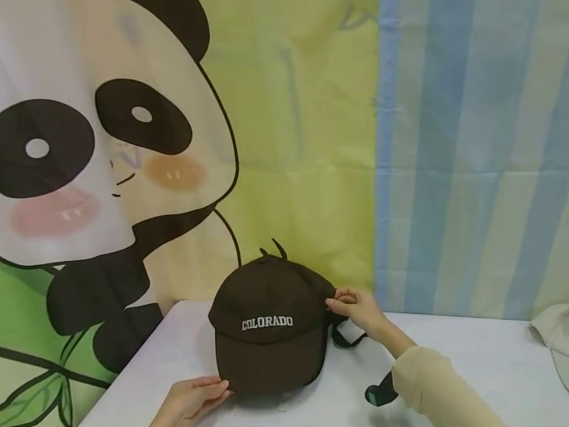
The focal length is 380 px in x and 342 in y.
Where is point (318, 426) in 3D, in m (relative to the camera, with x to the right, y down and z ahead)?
(0.047, 0.337, 0.518)

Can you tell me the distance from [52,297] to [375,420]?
0.507m

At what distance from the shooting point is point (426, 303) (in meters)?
0.683

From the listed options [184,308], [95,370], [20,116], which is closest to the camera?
[20,116]

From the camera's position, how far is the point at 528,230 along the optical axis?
580mm

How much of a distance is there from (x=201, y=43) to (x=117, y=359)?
0.570 metres

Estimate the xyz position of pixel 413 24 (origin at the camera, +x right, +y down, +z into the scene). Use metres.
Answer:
(0.165, -0.265, 0.491)

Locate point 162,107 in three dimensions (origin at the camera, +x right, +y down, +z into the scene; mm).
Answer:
(-183, -179, 644)

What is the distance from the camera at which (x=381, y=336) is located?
0.516 m

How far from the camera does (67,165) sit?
0.567 meters

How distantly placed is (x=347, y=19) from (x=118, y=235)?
485 millimetres

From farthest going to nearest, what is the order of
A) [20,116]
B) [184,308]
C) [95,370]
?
1. [184,308]
2. [95,370]
3. [20,116]

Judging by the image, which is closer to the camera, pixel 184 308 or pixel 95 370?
pixel 95 370

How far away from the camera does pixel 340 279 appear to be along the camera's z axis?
711 millimetres

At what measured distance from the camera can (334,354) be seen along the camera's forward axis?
0.634 metres

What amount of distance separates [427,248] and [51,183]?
0.566 meters

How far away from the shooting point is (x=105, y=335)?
667 mm

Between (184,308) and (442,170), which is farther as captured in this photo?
(184,308)

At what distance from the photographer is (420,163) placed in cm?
56.2

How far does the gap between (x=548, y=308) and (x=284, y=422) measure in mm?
503

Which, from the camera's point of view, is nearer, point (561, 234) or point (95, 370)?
point (561, 234)

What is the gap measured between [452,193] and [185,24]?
46.2 cm

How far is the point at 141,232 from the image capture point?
2.353ft
